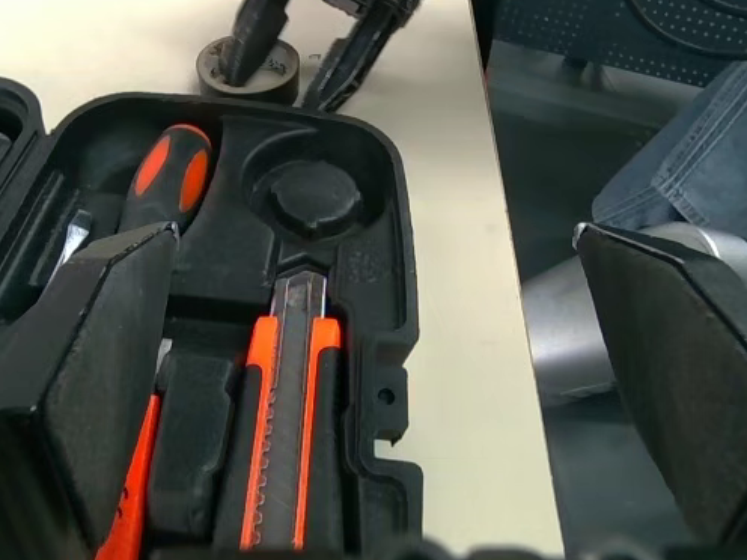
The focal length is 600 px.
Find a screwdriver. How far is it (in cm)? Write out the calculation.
Location: (166, 193)
Endpoints: (136, 172), (202, 193)
Span in the image = √((202 - 136)² + (193 - 172)²) = 69 px
Physical span ≈ 2.6 cm
Distance from the camera = focal length · physical span / span in the image = 600 · 2.6 / 69 = 22.6 cm
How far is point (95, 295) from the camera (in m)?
0.072
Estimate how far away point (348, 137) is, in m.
0.247
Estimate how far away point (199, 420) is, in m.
0.169
